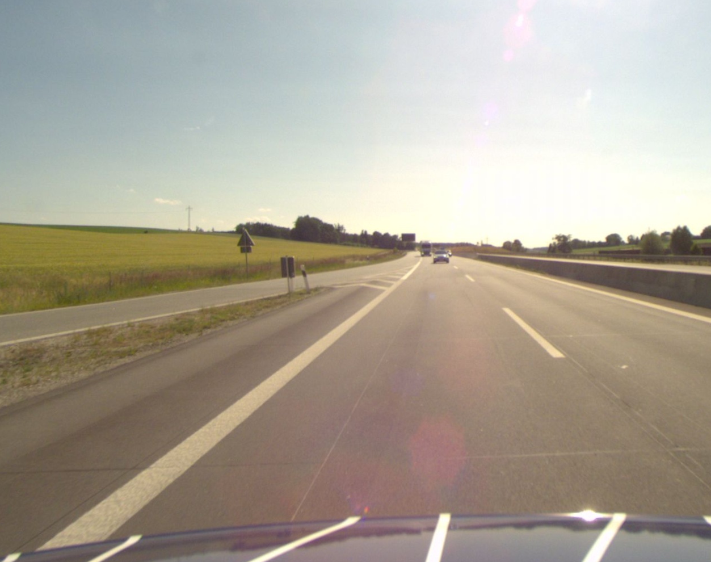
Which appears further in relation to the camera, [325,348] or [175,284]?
[175,284]

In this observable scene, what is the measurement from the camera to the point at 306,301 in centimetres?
1832

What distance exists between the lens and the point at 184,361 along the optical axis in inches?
350

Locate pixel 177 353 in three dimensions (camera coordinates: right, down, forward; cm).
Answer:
(-296, 123, 975)

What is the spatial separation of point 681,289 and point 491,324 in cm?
589

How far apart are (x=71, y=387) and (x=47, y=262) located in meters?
45.0

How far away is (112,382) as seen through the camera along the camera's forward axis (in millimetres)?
7768

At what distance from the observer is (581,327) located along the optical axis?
31.8ft

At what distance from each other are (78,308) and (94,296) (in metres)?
3.10

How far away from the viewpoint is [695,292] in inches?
458

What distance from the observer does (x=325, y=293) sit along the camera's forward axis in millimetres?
21203

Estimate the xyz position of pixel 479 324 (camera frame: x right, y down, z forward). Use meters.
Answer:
(2.76, 0.95, 10.94)

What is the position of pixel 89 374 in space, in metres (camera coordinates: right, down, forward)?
(-3.71, 1.34, 8.38)

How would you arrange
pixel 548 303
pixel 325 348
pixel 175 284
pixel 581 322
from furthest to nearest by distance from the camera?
pixel 175 284 → pixel 548 303 → pixel 581 322 → pixel 325 348

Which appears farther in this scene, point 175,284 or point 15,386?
point 175,284

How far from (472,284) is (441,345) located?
14561 millimetres

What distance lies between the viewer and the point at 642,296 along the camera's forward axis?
1459 centimetres

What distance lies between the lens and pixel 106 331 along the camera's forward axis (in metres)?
12.6

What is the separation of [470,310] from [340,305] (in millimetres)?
4662

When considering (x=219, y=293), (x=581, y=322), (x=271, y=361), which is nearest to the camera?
(x=271, y=361)

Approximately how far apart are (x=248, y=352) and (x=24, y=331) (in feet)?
23.8

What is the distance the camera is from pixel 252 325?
12.7 metres

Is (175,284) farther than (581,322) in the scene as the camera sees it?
Yes
